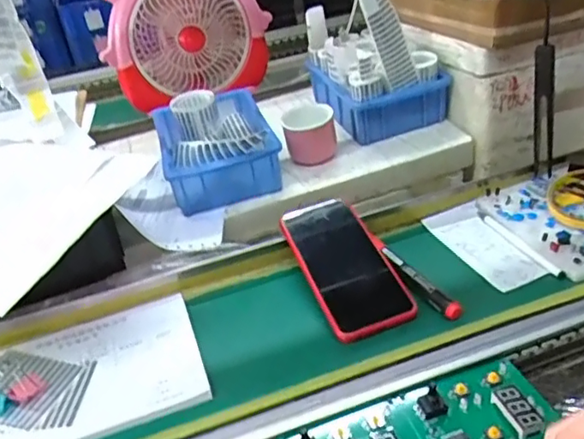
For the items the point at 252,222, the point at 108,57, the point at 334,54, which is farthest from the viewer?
the point at 108,57

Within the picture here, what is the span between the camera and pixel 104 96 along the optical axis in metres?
1.146

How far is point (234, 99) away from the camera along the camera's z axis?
2.522 feet

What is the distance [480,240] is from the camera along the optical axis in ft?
1.951

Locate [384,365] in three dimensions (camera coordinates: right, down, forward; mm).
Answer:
(75, 119, 475)

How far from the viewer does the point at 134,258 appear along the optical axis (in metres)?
0.599

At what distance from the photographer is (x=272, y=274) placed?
602 mm

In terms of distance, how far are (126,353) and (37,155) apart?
0.249 m

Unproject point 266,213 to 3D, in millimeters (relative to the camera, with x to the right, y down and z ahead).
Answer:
(-27, -6, 635)

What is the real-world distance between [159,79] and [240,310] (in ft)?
1.642

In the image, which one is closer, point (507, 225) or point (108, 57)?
point (507, 225)

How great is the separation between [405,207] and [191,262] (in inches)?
8.98

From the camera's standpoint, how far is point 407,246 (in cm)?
61.6

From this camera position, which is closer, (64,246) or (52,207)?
(64,246)

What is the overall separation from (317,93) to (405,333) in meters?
0.412

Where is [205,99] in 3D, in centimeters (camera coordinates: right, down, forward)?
(-10.3, -14.2, 69.6)

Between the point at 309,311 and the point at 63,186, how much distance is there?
0.264 metres

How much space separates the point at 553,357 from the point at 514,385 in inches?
3.25

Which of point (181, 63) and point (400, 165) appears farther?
point (181, 63)

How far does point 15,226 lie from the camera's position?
1.692ft

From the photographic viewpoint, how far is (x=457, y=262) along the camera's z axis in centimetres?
58.6

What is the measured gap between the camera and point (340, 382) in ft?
1.527

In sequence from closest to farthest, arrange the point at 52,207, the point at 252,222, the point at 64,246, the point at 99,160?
1. the point at 64,246
2. the point at 52,207
3. the point at 99,160
4. the point at 252,222
